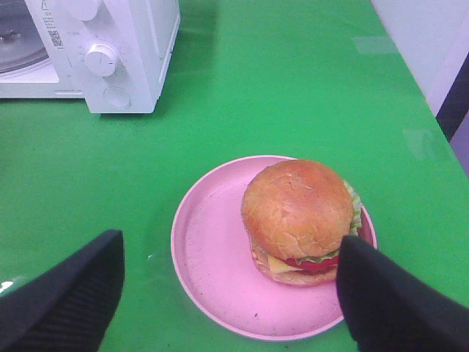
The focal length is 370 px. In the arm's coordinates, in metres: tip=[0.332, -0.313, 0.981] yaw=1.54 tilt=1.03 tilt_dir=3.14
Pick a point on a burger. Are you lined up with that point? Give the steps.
Burger: pixel (297, 213)
Going straight down, the gripper lands: below the image
Error right in the image ≈ 0.052 m
Error up in the image ≈ 0.107 m
Image right, in the arm's axes = (cos(yaw), sin(yaw)) = (cos(1.54), sin(1.54)) = (0.031, 1.000)
Image up, in the arm's axes = (-sin(yaw), cos(yaw)) = (-1.000, 0.031)
Move = error right × image right + error up × image up = 0.052 × (0.031, 1.000) + 0.107 × (-1.000, 0.031) = (-0.105, 0.055) m
Target = tip + move = (0.332, -0.313) + (-0.105, 0.055) = (0.227, -0.258) m
Distance to move = √((-0.105)² + 0.055²) = 0.119 m
Lined up (within 0.02 m)? 0.119 ≥ 0.02, so no
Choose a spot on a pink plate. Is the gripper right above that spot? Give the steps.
Pink plate: pixel (213, 257)
Going straight down, the gripper lands: below the image
Error right in the image ≈ -0.024 m
Error up in the image ≈ 0.110 m
Image right, in the arm's axes = (cos(yaw), sin(yaw)) = (cos(1.54), sin(1.54)) = (0.031, 1.000)
Image up, in the arm's axes = (-sin(yaw), cos(yaw)) = (-1.000, 0.031)
Move = error right × image right + error up × image up = -0.024 × (0.031, 1.000) + 0.110 × (-1.000, 0.031) = (-0.111, -0.021) m
Target = tip + move = (0.332, -0.313) + (-0.111, -0.021) = (0.221, -0.334) m
Distance to move = √((-0.111)² + (-0.021)²) = 0.113 m
Lined up (within 0.02 m)? 0.113 ≥ 0.02, so no
